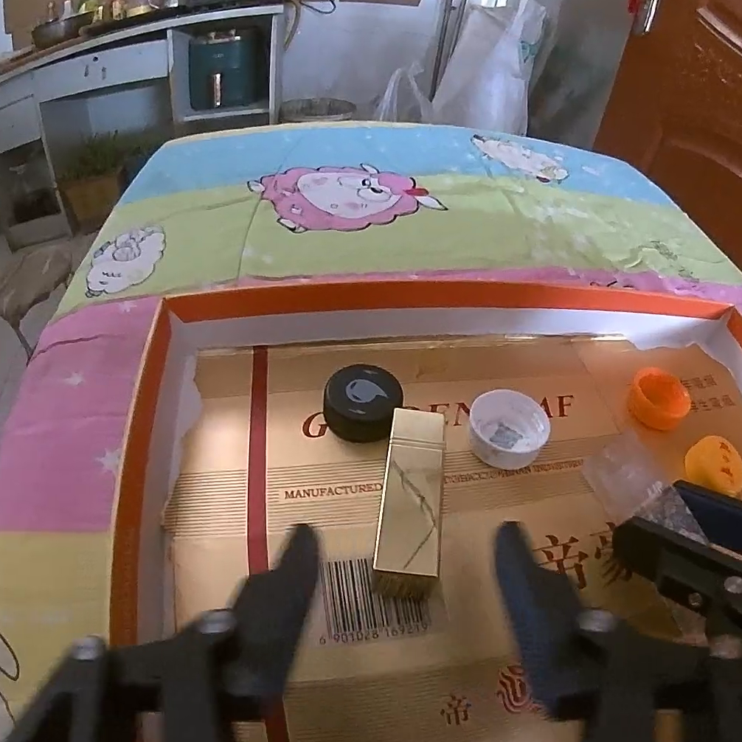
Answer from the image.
- Approaching the black cap seen at column 361, row 402 to sweep it over to the white cap seen at column 509, row 428: come at it from the left or right, in camera terms?
- Left
- Imagine a barrier running down the right edge of the frame. Which would be nearer to it sideways, the black cap seen at column 361, row 402 or the white cap seen at column 509, row 428?
- The white cap
